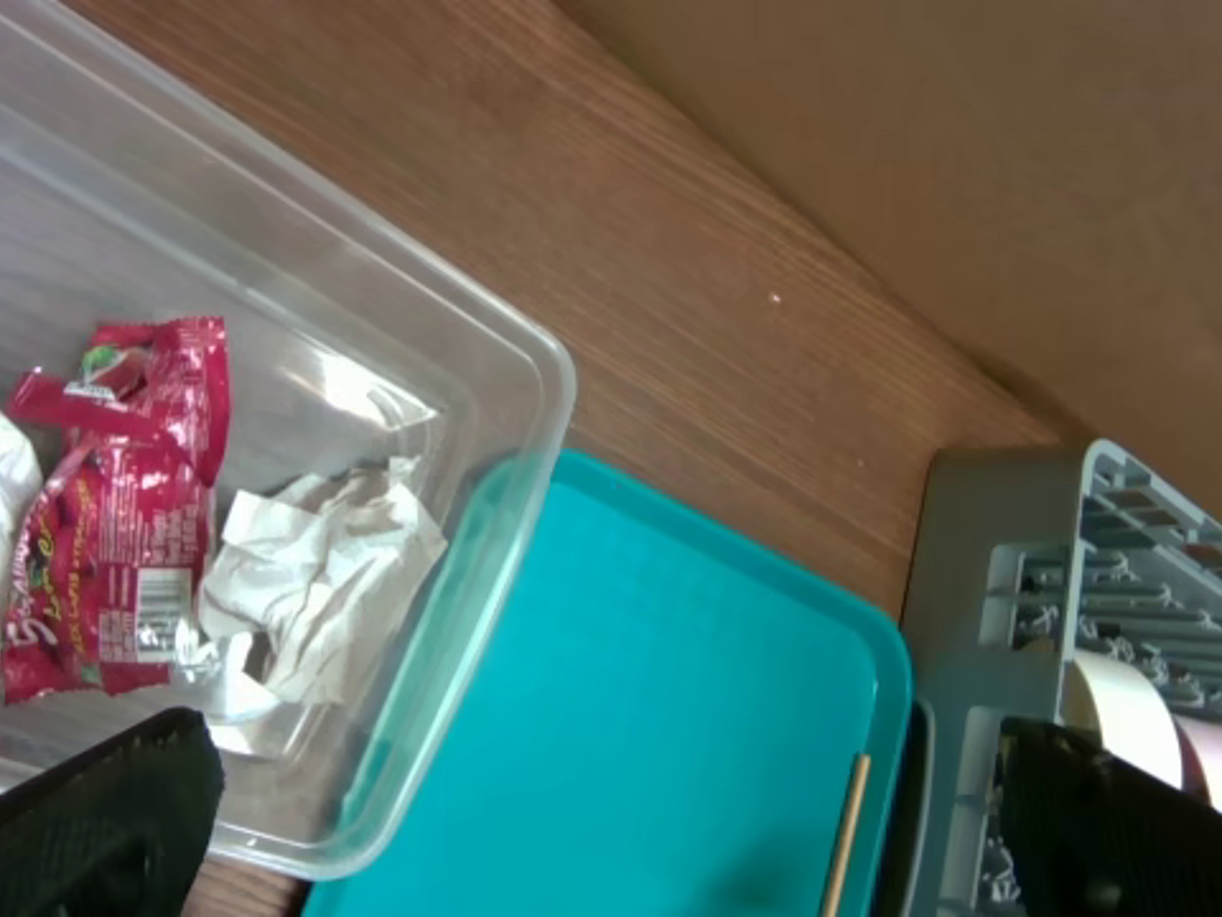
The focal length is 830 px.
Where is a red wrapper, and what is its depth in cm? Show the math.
Position in the image: (115, 538)
Edge pixels: (111, 692), (122, 328)
Apparent span = √((122 - 111)² + (692 - 328)²) = 364 px
Real span ≈ 12.4 cm
Depth = focal length × real span / apparent span = 830 × 12.4 / 364 = 28.3 cm
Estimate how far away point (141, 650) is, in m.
0.285
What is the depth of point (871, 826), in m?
0.468
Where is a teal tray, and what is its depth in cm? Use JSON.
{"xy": [693, 678], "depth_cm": 43.0}
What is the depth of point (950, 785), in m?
0.455
